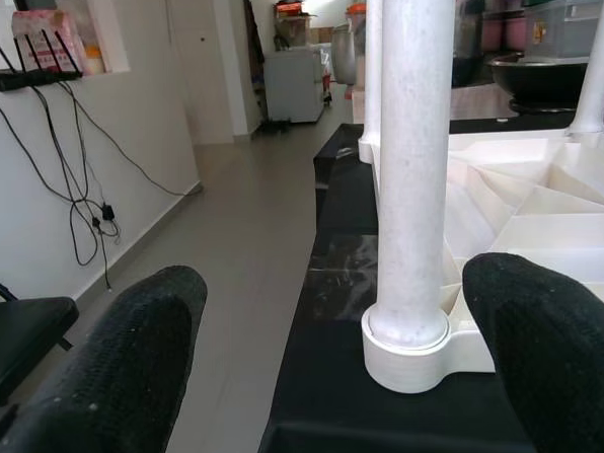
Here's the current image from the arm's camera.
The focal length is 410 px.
1. Camera distance of the point at x=575, y=411 (inches)? Return JSON.
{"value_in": 2.5}
2. Can you tell how much farther the camera is from the point at x=350, y=302 than from the point at x=9, y=413 (inches)? Return JSON.
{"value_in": 10.8}
3. Identify whichever of the point at x=59, y=321 and the point at x=536, y=157 lies farther from the camera. Return JSON.
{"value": "point at x=59, y=321"}
4. Where along the depth axis is the point at x=283, y=366, counting from the camera (inches)? Return JSON.
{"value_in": 11.2}
5. i need the depth for the point at x=511, y=331
(Unit: inches) Return JSON.
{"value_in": 3.1}
